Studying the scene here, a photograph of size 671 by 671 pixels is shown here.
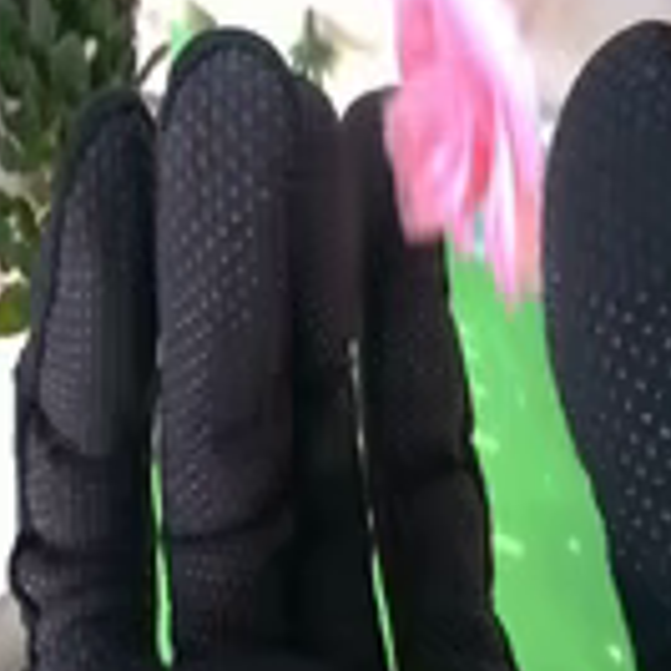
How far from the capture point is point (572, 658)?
46.49 inches

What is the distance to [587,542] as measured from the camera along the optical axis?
1.16 m

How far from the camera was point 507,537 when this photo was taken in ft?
3.86

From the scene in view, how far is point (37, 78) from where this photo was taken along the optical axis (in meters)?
2.42

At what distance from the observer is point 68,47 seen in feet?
7.75

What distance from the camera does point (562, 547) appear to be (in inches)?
45.90

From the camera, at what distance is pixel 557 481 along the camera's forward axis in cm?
115.9

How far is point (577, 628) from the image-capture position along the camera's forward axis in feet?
3.86

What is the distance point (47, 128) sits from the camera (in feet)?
8.12
